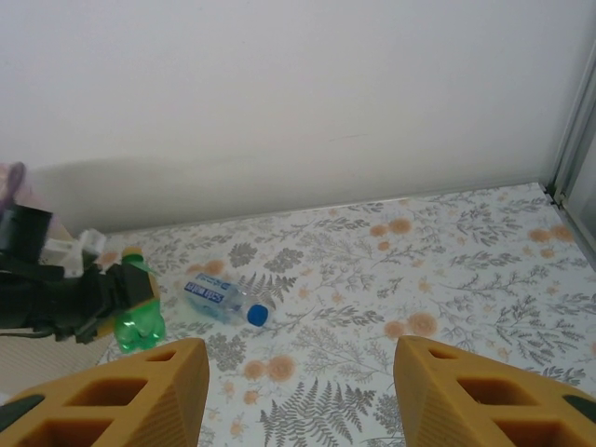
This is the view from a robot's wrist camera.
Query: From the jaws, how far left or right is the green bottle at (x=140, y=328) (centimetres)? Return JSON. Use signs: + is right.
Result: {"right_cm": -20.0}
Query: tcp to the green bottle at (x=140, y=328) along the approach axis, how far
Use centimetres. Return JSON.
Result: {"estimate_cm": 28.3}
